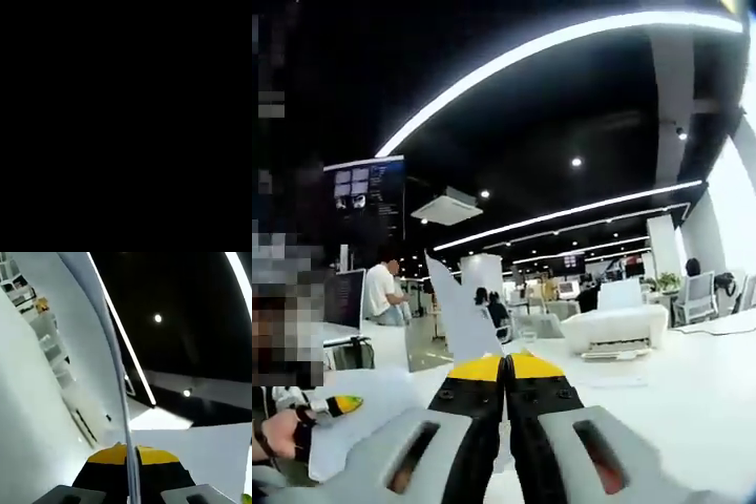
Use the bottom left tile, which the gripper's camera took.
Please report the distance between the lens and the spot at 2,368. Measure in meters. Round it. 0.26m.
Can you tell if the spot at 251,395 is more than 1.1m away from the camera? Yes.
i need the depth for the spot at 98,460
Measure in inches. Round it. 3in.
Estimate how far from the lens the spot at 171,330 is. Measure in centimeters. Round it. 300cm.
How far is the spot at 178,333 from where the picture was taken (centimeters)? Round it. 289cm.
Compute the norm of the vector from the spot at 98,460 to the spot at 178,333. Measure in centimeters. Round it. 307cm.
